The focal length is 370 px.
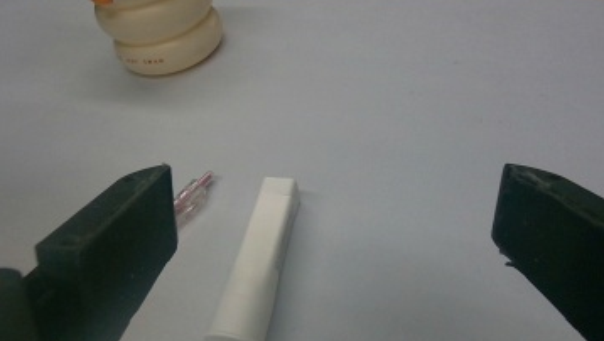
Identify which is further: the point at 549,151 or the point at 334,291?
the point at 549,151

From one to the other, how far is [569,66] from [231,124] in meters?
0.25

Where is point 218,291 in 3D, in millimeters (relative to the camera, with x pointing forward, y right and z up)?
(188, -43, -61)

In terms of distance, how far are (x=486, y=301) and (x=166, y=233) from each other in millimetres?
148

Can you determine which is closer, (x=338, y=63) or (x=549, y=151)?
(x=549, y=151)

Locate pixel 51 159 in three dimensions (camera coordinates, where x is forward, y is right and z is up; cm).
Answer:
(27.5, -19.1, 0.8)

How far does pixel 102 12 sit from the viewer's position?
11.47 inches

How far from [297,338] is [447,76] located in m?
0.21

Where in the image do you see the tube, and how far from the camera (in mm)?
(255, 262), 172 mm

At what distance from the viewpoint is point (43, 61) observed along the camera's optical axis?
0.39m

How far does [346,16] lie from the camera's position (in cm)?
35.7

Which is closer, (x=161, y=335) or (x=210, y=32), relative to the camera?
(x=161, y=335)

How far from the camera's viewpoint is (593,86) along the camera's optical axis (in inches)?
9.77

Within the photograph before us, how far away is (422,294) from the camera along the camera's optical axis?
17.4cm

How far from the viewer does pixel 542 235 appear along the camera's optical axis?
0.254 ft

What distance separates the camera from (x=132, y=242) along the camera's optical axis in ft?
0.24

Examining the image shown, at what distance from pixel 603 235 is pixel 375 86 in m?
0.23

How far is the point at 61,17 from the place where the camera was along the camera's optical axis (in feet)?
1.50
